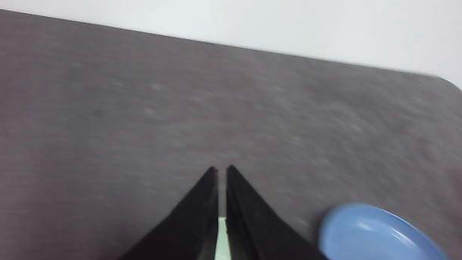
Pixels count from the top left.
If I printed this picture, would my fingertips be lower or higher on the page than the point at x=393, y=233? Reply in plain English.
In the picture, the fingertips appear higher than the point at x=393, y=233.
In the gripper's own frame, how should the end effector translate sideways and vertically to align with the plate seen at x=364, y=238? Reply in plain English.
Move the gripper 19.4 centimeters right and 28.5 centimeters down.
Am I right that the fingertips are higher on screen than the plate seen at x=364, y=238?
Yes.
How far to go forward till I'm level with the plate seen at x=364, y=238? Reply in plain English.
27.5 centimeters in the pointing direction.
